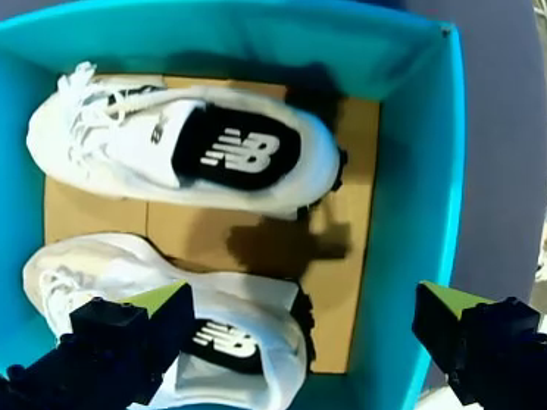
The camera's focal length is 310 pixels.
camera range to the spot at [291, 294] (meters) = 0.267
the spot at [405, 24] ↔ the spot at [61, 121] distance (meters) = 0.257
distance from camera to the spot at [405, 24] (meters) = 0.133
